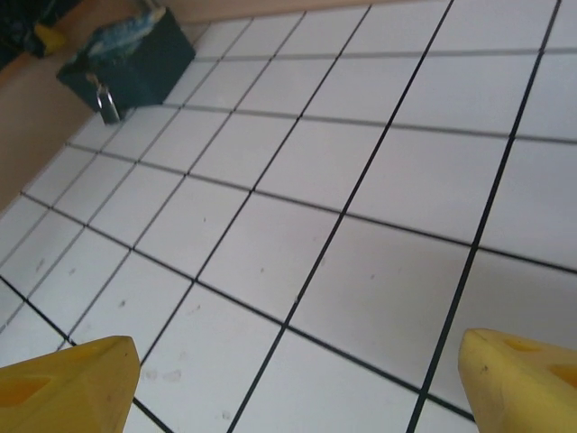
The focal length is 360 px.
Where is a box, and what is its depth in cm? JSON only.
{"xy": [131, 54], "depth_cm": 46.8}
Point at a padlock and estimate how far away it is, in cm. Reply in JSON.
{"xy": [106, 101], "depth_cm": 52.4}
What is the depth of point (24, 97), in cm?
56.2
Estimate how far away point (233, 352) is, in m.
0.261
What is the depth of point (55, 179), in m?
0.518
